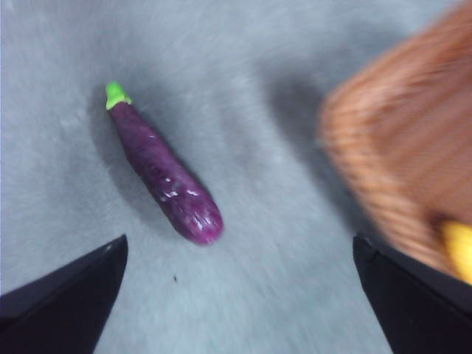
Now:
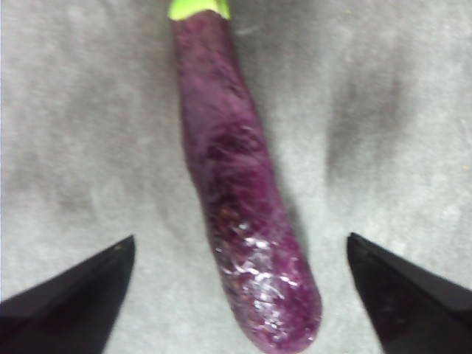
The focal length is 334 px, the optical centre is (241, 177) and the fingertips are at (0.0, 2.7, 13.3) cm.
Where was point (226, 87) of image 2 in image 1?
[137, 124]
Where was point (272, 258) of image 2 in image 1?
[181, 185]
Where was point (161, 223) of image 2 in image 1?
[129, 206]
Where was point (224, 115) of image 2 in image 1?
[140, 134]
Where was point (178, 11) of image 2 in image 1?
[109, 105]
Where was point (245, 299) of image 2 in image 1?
[177, 209]
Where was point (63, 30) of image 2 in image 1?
[59, 131]
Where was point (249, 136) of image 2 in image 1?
[153, 139]
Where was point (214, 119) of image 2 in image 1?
[136, 137]
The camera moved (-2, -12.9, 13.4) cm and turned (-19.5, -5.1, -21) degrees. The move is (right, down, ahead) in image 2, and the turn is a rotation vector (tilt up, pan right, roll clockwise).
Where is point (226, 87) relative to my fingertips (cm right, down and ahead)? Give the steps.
Same point in image 1: (137, 124)
Lens distortion: small
With the camera's turn undone = (137, 124) rotated by (19.5, 5.1, 21) degrees = (207, -34)
Shift in y = -34 - 87 = -121 px
Pixels from centre = -34 - 177 = -211 px
Depth = (focal length · move down - pixels from centre · move ahead) / shift = (334 · (-12.9) - (-211) · 13.4) / (-121) = (-4308.6 - (-2827.4)) / (-121) = -1481.2 / (-121) = 12.2 cm
Right of the camera = (x - centre x) · depth / focal length = (226 - 241) · 12.2 / 334 = -0.5 cm
Down from the camera = (y - centre y) · depth / focal length = (87 - 177) · 12.2 / 334 = -3.3 cm
From the fingertips = (right, down, depth) - fingertips = (-0.5, -3.3, 12.2) - (0.0, 2.7, 13.3) = (-0.5, -6.0, -1.1) cm
Would the fingertips close on that exact spot? no
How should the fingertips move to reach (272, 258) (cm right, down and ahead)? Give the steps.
Same point in image 1: (181, 185)
Lens distortion: small
With the camera's turn undone = (181, 185) rotated by (19.5, 5.1, 21) degrees = (231, 53)
Shift in y = 53 - 258 = -205 px
Pixels from centre = 53 - 177 = -124 px
Depth = (focal length · move down - pixels from centre · move ahead) / shift = (334 · (-12.9) - (-124) · 13.4) / (-205) = (-4308.6 - (-1661.6)) / (-205) = -2647 / (-205) = 12.9 cm
Right of the camera = (x - centre x) · depth / focal length = (272 - 241) · 12.9 / 334 = 1.2 cm
Down from the camera = (y - centre y) · depth / focal length = (258 - 177) · 12.9 / 334 = 3.1 cm
From the fingertips = (right, down, depth) - fingertips = (1.2, 3.1, 12.9) - (0.0, 2.7, 13.3) = (1.2, 0.4, -0.4) cm
Would the fingertips close on that exact spot? yes
